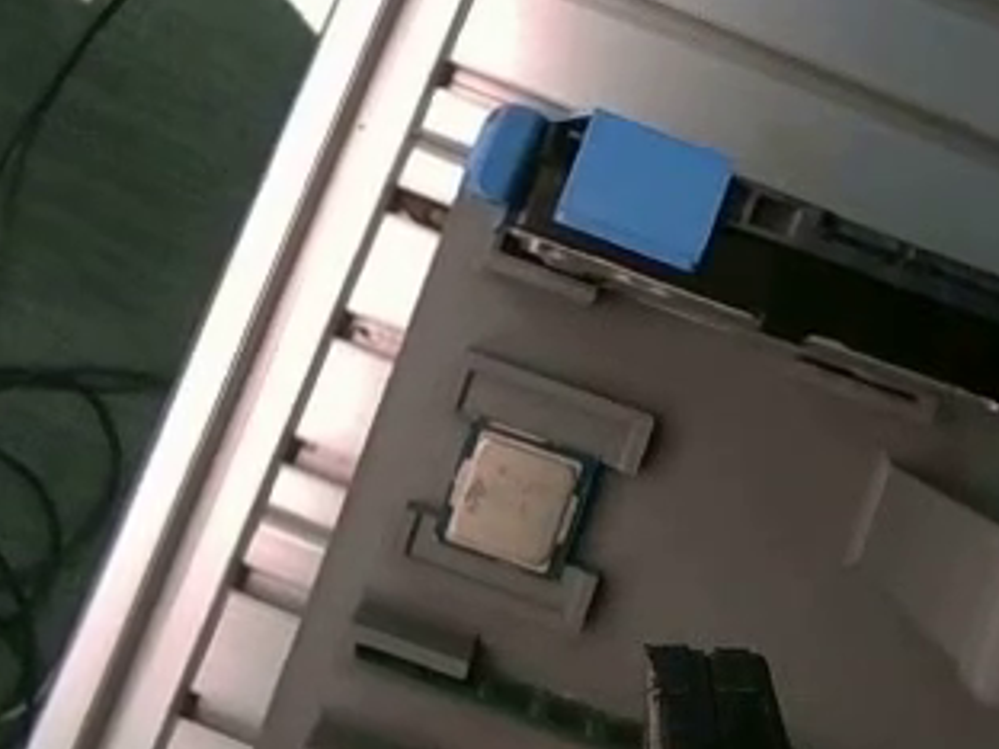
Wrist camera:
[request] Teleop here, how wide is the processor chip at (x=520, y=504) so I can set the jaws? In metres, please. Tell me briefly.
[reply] Somewhere near 0.034 meters.
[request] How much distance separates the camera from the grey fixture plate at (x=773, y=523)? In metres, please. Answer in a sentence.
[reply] I'd say 0.365 meters.
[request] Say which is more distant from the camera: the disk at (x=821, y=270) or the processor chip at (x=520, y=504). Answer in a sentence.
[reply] My answer is the processor chip.
